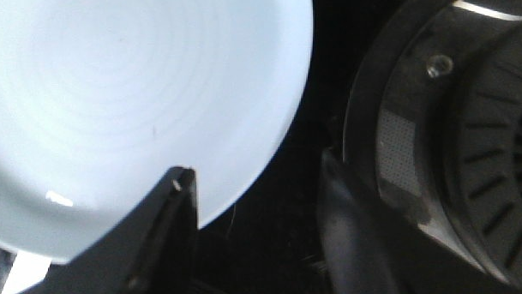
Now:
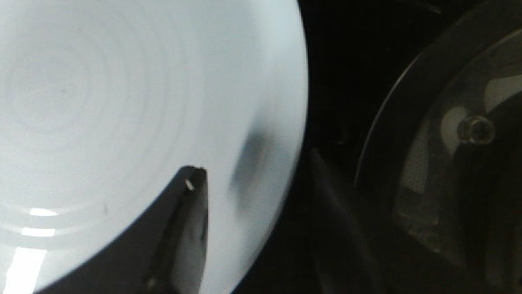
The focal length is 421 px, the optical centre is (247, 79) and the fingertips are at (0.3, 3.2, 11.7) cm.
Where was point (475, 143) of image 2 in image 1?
[438, 74]
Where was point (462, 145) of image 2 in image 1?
[428, 76]
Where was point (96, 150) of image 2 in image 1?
[146, 89]
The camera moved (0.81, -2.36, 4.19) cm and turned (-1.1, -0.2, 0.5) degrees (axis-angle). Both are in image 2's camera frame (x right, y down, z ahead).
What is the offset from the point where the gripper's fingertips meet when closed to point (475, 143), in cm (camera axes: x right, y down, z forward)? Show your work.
Same point in image 1: (438, 74)
Lens distortion: small
Corrected for the turn = (438, 74) rotated by (1.1, 0.2, -0.5) degrees = (440, 64)
Disparity in y = 64 - 143 = -79 px
Pixels from centre = 64 - 79 = -15 px
Depth = (focal length * move down - pixels from centre * move ahead) / disparity = (421 * (-2.36) - (-15) * 4.19) / (-79) = (-993.56 - (-62.85)) / (-79) = -930.71 / (-79) = 11.8 cm
Right of the camera = (x - centre x) * depth / focal length = (475 - 247) * 11.8 / 421 = 6.4 cm
Down from the camera = (y - centre y) * depth / focal length = (143 - 79) * 11.8 / 421 = 1.8 cm
Offset = (right, down, depth) - fingertips = (6.4, 1.8, 11.8) - (0.3, 3.2, 11.7) = (6.1, -1.4, 0.1) cm
Between the fingers? no
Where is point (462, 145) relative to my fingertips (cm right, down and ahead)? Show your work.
Same point in image 1: (428, 76)
Lens distortion: small
Corrected for the turn = (428, 76) rotated by (1.1, 0.2, -0.5) degrees = (430, 66)
Disparity in y = 66 - 145 = -79 px
Pixels from centre = 66 - 79 = -13 px
Depth = (focal length * move down - pixels from centre * move ahead) / disparity = (421 * (-2.36) - (-13) * 4.19) / (-79) = (-993.56 - (-54.47)) / (-79) = -939.09 / (-79) = 11.9 cm
Right of the camera = (x - centre x) * depth / focal length = (462 - 247) * 11.9 / 421 = 6.1 cm
Down from the camera = (y - centre y) * depth / focal length = (145 - 79) * 11.9 / 421 = 1.9 cm
Offset = (right, down, depth) - fingertips = (6.1, 1.9, 11.9) - (0.3, 3.2, 11.7) = (5.8, -1.3, 0.2) cm
Between the fingers? no
